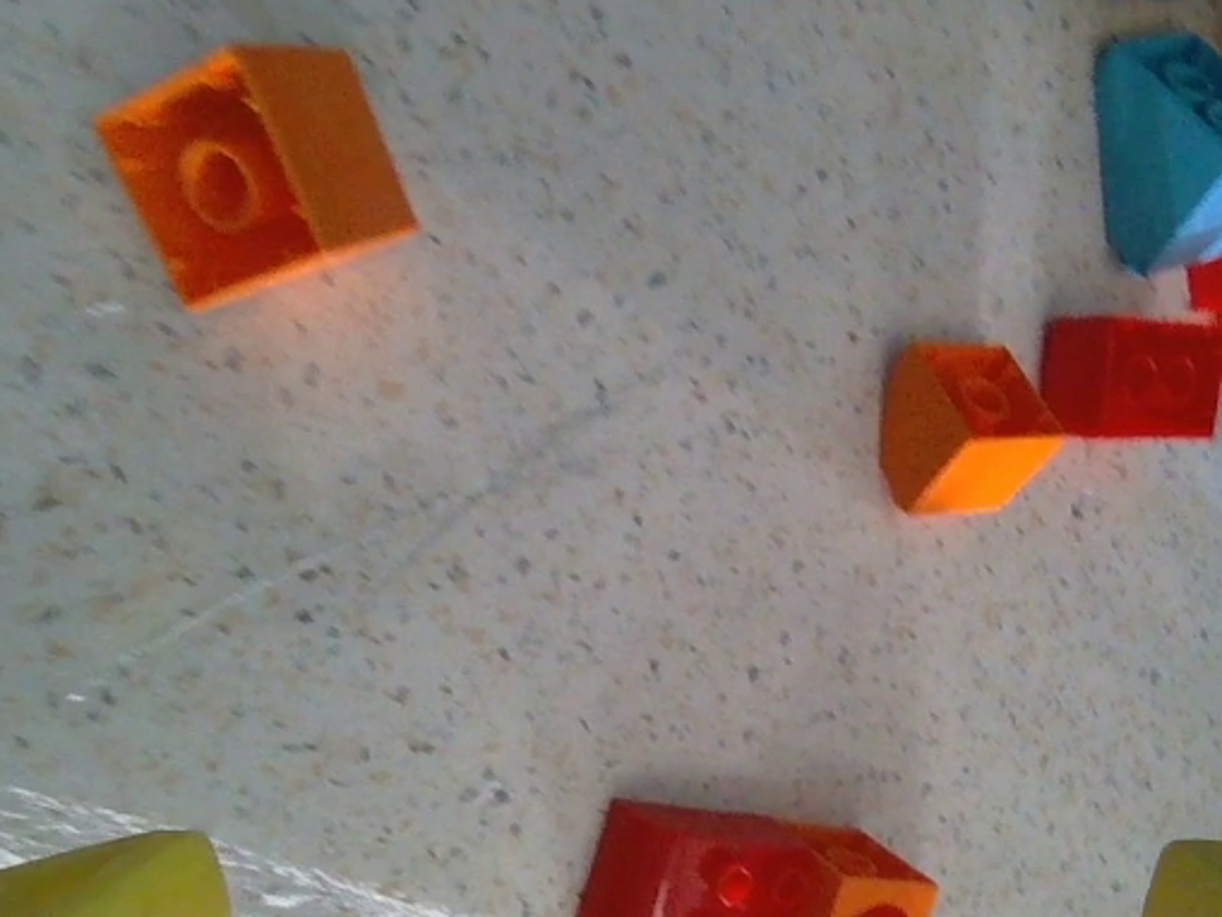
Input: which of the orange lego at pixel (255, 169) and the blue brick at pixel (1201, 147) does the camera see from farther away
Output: The blue brick.
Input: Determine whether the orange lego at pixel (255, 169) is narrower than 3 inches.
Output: Yes.
